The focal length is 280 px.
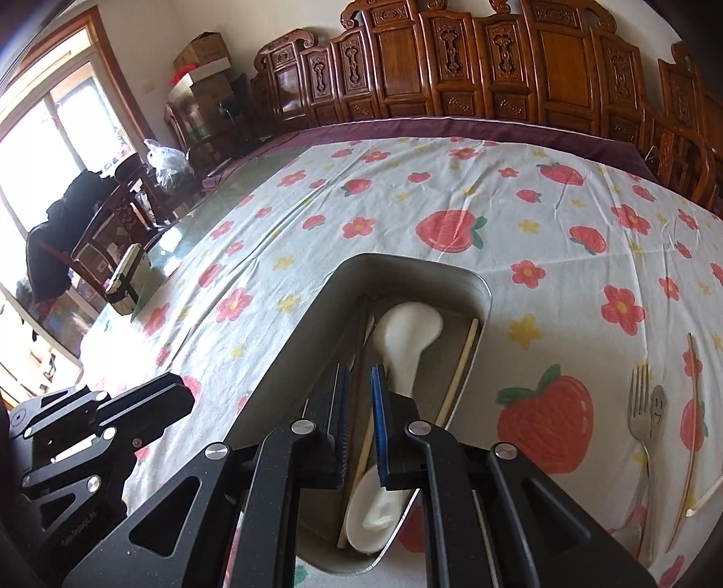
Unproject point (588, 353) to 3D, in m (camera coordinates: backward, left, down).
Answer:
(-0.164, -0.182, 0.038)

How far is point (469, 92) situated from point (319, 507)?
1250 millimetres

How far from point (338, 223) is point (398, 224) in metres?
0.084

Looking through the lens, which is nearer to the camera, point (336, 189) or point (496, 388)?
point (496, 388)

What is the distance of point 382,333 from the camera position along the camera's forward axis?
219 millimetres

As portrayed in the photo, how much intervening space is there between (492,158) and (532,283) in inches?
11.00

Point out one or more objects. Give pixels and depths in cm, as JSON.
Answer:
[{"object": "tray", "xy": [289, 362], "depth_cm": 19.0}, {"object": "ladle", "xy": [409, 333], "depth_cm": 20.8}]

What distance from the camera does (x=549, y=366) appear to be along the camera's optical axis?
6.76 inches

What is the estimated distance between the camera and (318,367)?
220 millimetres

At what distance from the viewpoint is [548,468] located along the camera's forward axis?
0.128 m

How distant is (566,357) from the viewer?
17.0cm

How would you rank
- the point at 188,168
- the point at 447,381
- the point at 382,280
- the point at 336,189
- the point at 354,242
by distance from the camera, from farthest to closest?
the point at 188,168 > the point at 336,189 > the point at 354,242 > the point at 382,280 > the point at 447,381

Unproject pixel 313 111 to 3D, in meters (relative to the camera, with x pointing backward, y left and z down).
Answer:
(-1.228, 0.252, -1.048)

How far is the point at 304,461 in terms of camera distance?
6.8 centimetres

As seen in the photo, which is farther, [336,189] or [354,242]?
[336,189]

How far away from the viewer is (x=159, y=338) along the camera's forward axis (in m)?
0.327

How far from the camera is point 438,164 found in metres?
0.399

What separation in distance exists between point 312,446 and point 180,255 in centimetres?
56.0
